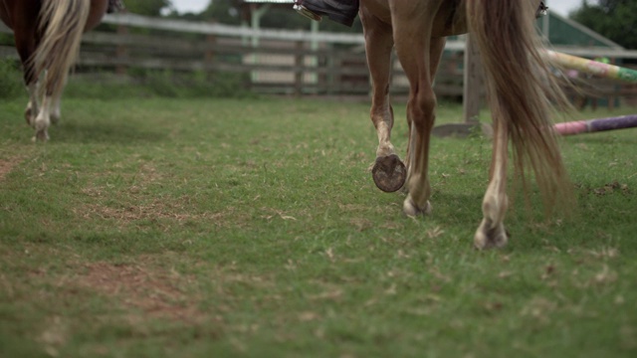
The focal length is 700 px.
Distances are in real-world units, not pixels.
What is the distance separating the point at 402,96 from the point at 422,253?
47.7ft

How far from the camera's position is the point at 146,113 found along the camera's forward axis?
1051 centimetres

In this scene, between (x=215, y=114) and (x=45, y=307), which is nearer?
(x=45, y=307)

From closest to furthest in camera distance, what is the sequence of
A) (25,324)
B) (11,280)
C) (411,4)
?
(25,324) → (11,280) → (411,4)

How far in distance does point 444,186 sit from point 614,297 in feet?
7.75

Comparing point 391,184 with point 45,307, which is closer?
point 45,307

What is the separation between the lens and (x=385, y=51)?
4.54 m

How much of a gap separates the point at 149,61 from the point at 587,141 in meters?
10.1

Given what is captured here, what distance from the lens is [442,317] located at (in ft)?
7.80

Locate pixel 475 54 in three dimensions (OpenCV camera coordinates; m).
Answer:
(1.82, -1.45, 8.08)

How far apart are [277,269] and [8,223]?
64.4 inches

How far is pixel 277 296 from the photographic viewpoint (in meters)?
2.65

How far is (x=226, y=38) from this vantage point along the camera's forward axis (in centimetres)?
2488

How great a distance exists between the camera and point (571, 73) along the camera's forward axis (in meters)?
14.8

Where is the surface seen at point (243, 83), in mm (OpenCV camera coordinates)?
(-1753, -2241, 16234)

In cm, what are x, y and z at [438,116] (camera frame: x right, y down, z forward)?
(204, -106, 1181)

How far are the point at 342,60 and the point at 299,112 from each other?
6.63 meters

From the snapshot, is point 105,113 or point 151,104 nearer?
point 105,113

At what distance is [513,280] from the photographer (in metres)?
2.70

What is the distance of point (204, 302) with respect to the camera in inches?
103

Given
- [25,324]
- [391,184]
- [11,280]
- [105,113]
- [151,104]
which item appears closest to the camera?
[25,324]

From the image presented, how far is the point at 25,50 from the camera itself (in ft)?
22.1

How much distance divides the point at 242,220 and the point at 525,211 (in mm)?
1610
